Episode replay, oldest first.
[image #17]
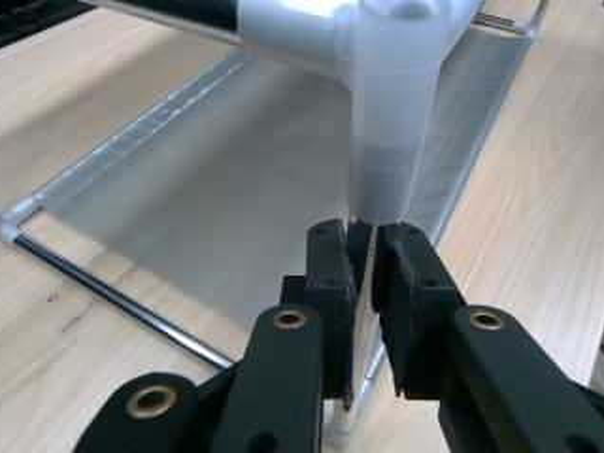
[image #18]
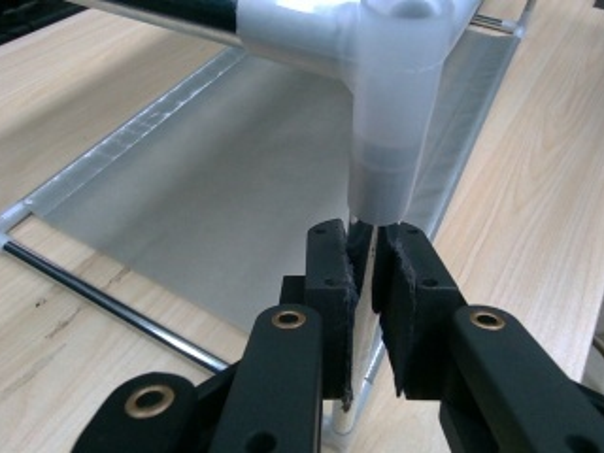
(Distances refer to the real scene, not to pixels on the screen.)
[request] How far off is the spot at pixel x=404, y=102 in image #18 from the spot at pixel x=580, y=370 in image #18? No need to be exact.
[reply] 23 centimetres.
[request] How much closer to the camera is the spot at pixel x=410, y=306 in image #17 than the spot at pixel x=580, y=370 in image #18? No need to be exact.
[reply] 15 centimetres.
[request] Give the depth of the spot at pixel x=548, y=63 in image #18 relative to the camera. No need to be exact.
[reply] 42 centimetres.
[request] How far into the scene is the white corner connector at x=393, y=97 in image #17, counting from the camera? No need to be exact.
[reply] 7 centimetres.
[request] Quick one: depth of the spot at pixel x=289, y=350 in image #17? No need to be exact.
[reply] 6 centimetres.
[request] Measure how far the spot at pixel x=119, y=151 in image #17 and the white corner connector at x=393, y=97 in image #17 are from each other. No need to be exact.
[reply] 33 centimetres.
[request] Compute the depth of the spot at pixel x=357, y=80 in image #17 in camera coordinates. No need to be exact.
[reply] 7 centimetres.
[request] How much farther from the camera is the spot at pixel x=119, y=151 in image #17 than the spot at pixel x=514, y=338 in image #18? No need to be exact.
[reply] 28 centimetres.
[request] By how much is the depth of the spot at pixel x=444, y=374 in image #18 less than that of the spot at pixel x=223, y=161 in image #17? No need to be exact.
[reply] 26 centimetres.
